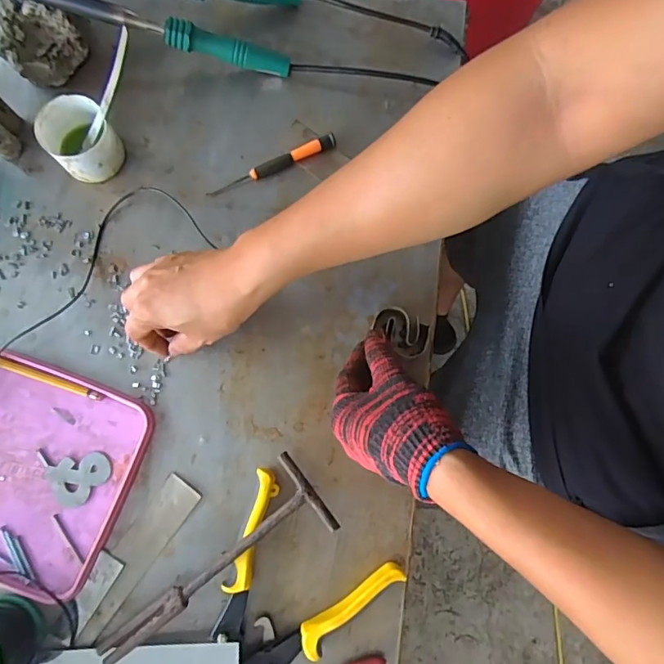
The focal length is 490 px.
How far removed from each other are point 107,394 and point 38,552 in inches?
5.89

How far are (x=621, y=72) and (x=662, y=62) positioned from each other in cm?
2.0

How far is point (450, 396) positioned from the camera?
0.540m

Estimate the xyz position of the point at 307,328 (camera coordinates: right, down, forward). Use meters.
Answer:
(-0.025, -0.004, 0.488)

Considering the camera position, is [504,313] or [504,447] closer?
[504,447]

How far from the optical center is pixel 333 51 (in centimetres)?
54.6

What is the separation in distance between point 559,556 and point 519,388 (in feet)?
0.700

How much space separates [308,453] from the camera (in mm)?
466

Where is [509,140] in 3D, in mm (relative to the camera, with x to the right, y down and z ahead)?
(105, -114, 291)

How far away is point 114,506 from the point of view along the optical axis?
44.9 cm

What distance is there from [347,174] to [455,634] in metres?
1.165

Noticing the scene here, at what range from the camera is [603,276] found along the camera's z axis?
42.8 centimetres

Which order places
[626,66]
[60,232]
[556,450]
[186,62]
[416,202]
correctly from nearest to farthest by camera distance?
[626,66], [416,202], [556,450], [60,232], [186,62]

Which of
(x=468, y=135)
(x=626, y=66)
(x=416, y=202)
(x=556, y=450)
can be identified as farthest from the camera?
(x=556, y=450)

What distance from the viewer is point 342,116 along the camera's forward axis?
532 millimetres

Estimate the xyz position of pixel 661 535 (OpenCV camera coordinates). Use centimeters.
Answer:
(26.0, 16.1, 38.8)

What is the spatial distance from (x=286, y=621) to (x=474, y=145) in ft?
1.381

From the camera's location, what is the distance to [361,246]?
36.1 centimetres

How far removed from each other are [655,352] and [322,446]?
0.935ft

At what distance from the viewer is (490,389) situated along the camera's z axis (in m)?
0.510

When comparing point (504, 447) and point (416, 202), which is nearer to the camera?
point (416, 202)

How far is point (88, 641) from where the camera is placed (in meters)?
0.426
